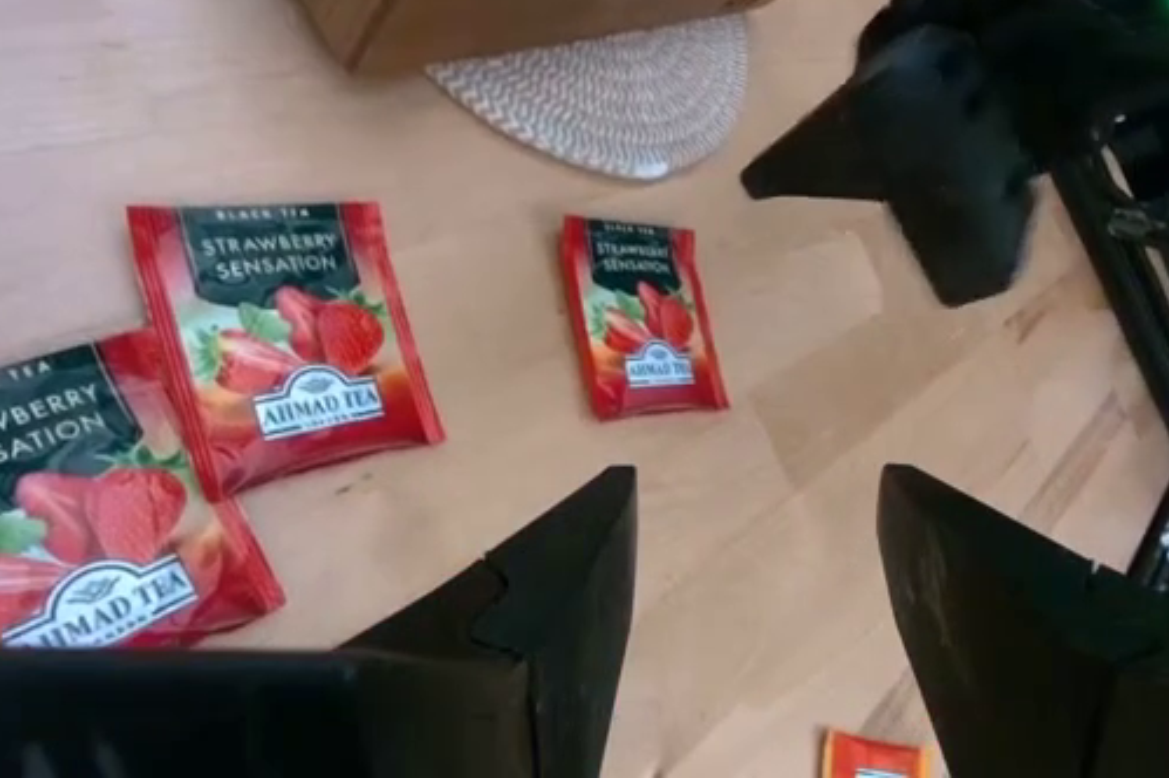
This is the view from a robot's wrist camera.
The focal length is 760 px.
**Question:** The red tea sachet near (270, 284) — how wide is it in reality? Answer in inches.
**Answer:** 2.5

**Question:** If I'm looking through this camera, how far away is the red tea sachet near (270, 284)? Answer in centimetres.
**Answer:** 20.4

